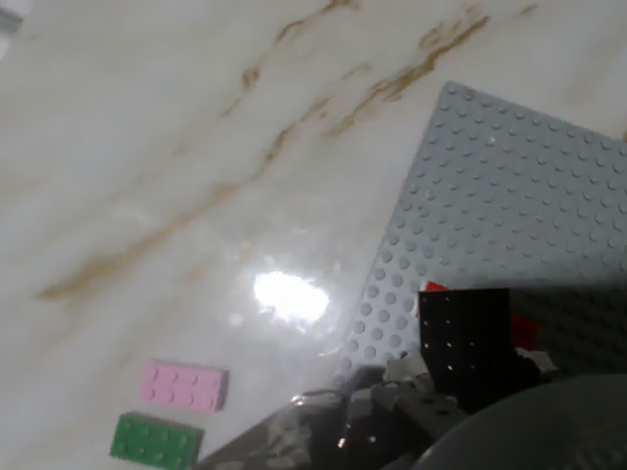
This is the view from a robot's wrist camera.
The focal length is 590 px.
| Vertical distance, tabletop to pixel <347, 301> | 0 mm |
